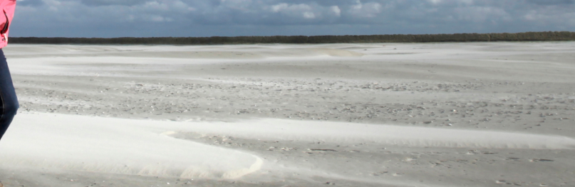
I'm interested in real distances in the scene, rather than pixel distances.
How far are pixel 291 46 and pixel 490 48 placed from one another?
8.76 metres

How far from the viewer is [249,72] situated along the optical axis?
52.0 ft

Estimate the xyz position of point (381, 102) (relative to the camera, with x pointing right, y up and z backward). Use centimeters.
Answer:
(118, -11, -1008)

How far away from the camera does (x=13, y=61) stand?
724 inches

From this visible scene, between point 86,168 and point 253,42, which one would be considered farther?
point 253,42

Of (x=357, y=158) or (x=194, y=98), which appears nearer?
(x=357, y=158)

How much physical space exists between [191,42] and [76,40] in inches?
339

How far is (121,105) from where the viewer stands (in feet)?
29.0

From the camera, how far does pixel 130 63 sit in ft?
59.7

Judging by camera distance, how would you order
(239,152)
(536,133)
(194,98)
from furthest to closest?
(194,98), (536,133), (239,152)

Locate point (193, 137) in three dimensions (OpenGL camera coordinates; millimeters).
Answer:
(-808, -376, -6403)

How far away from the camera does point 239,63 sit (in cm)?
1937

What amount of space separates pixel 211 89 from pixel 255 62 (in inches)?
319

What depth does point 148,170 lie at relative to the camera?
4637mm

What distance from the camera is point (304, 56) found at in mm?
23987

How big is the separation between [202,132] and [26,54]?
18.4 meters

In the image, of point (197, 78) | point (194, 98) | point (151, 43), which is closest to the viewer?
point (194, 98)

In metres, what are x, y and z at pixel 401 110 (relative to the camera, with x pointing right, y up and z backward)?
(1.30, -0.19, -9.18)

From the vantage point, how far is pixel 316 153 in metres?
5.70

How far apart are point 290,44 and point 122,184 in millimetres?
37138

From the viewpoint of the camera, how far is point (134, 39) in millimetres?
52227

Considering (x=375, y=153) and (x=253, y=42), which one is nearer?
(x=375, y=153)

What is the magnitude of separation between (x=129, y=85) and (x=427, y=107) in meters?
4.68
